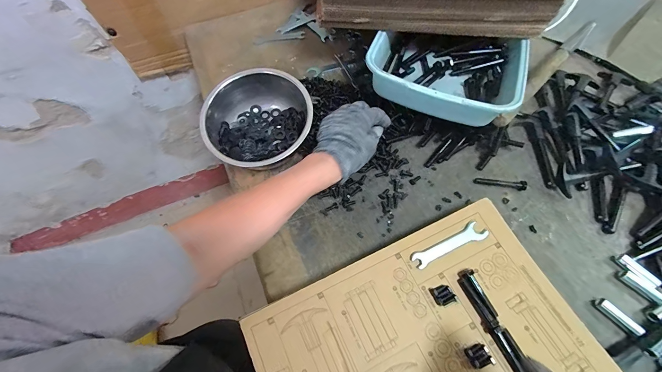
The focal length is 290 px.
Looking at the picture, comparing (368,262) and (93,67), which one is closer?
(368,262)

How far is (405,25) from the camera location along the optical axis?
0.483 metres

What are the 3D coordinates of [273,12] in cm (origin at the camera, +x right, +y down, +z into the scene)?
(-13.4, -40.5, 67.2)

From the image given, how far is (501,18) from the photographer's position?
1.559ft

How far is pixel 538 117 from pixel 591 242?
0.223m

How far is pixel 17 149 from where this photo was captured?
73.1cm

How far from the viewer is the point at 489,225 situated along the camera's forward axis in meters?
0.412

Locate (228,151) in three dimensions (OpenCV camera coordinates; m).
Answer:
(-0.167, -0.056, 0.469)

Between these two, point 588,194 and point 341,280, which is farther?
point 588,194

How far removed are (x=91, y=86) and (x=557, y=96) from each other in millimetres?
1017

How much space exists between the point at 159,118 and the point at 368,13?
2.248 ft

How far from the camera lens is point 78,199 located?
3.193 feet

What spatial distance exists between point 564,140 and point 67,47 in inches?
38.14

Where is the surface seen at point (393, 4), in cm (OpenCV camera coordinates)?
(9.6, -27.8, 44.3)

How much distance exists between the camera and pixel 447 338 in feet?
1.163

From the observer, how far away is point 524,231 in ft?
1.456

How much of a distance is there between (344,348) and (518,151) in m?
0.432

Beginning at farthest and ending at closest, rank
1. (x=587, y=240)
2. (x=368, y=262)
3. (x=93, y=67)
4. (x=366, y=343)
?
(x=93, y=67)
(x=587, y=240)
(x=368, y=262)
(x=366, y=343)

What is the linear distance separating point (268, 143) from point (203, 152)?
695 millimetres

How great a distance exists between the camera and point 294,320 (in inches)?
13.98

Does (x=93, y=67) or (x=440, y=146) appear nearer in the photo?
(x=440, y=146)

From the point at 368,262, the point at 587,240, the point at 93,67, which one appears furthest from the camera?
the point at 93,67

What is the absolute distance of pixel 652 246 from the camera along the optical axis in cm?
42.2
